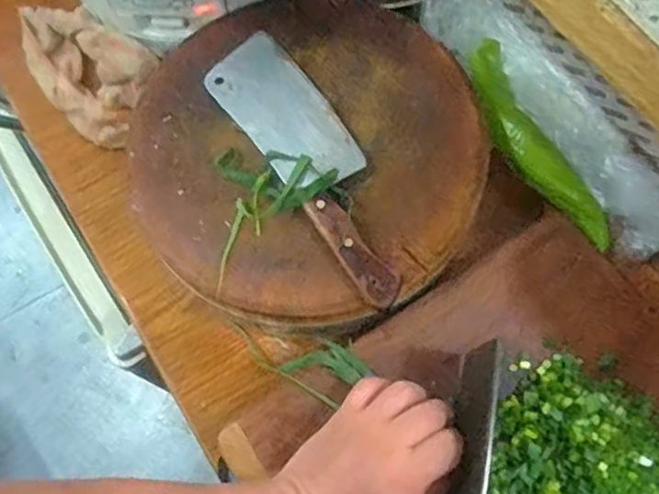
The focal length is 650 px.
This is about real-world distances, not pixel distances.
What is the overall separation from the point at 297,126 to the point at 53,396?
41.09 inches

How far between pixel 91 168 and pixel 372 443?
391 millimetres

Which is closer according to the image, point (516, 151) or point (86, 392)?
point (516, 151)

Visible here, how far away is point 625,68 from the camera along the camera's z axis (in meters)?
0.483

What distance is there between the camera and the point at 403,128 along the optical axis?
556 millimetres

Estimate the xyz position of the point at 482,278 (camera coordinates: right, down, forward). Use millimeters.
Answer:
(127, 26, 545)

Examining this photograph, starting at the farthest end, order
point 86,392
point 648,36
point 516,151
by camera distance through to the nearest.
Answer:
point 86,392
point 516,151
point 648,36

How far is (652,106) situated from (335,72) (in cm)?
25.7

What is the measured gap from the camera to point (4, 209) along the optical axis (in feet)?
4.713

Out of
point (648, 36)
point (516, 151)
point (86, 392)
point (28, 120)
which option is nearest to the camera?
point (648, 36)

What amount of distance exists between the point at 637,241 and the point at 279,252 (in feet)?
1.038

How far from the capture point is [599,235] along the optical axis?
584 mm

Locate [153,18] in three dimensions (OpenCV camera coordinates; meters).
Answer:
(-0.163, -0.212, 0.606)

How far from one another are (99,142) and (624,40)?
0.472 meters

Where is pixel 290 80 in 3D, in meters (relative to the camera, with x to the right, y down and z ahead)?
(-0.033, -0.144, 0.563)

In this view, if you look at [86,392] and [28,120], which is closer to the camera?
[28,120]

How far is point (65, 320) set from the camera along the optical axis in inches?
55.01

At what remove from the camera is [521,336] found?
52.8cm

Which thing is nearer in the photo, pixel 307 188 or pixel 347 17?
pixel 307 188

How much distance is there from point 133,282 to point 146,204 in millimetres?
93

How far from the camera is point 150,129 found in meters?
0.558

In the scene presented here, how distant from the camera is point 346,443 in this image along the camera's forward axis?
17.90 inches

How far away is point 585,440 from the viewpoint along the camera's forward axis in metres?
0.479
